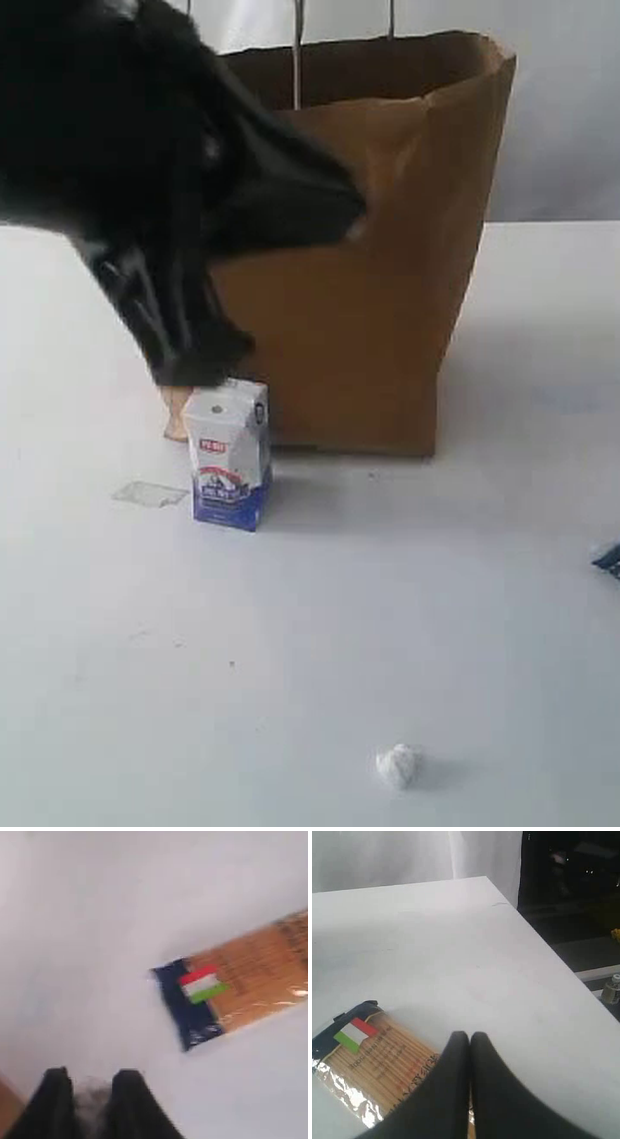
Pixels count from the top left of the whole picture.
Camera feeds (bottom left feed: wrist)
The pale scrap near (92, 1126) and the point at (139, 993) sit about 43.3 centimeters from each other.
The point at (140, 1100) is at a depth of 10.2 centimeters.
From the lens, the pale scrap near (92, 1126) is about 11.4 centimeters away.
